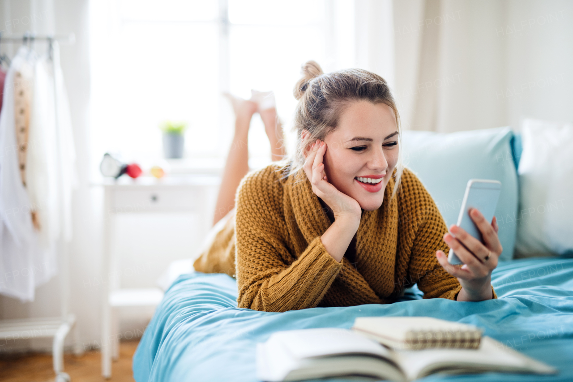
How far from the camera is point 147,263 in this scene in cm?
236

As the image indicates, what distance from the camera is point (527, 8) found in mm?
2061

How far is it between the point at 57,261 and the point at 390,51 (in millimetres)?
1956

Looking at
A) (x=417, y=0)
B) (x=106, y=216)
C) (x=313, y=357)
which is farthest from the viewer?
(x=417, y=0)

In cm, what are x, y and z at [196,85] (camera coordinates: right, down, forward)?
(-54, -64, 259)

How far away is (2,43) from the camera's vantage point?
80.4 inches

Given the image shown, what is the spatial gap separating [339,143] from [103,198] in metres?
1.35

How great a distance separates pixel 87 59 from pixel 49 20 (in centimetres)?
24

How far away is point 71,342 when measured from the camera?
2145mm

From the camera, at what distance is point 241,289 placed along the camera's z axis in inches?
37.7

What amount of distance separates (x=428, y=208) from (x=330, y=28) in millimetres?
1818

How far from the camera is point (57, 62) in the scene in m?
1.84

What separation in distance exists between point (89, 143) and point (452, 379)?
2036 mm

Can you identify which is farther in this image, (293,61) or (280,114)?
(293,61)

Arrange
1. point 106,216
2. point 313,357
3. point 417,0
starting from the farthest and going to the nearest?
point 417,0
point 106,216
point 313,357

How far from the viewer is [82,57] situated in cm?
212

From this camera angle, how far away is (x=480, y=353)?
56 cm

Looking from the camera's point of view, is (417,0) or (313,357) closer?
(313,357)

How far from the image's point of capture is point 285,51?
2.63m

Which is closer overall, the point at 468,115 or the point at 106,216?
the point at 106,216

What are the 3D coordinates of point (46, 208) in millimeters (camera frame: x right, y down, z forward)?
(-936, 66, 1675)

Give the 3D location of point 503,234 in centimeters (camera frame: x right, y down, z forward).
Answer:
(73, 15, 144)

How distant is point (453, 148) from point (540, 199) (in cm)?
33
